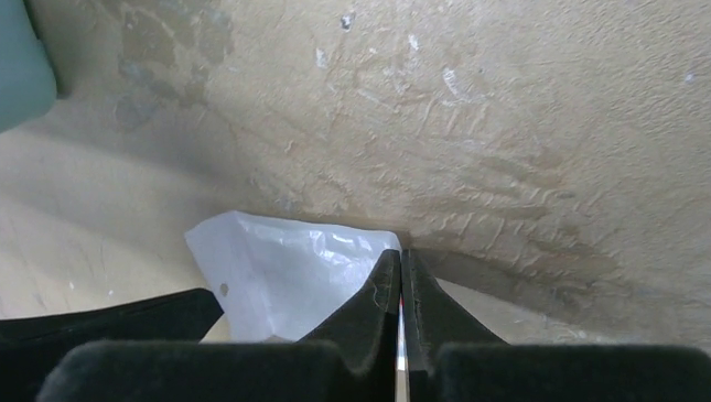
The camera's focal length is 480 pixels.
Judging by eye, the spot at (481, 35) is 10.7 cm from the camera.
Measured from the camera, the farther of the spot at (254, 181) and the spot at (100, 351) is the spot at (254, 181).
The spot at (73, 204) sits deeper in the scene than the spot at (586, 80), by 18.4 cm.
The range from the camera to the spot at (262, 288) is 20.4 cm.
From the viewpoint of this photo, the spot at (398, 149) is 13.5 cm away.
A string stretched from the spot at (73, 204) to the spot at (262, 288) would measure 14.5 cm.
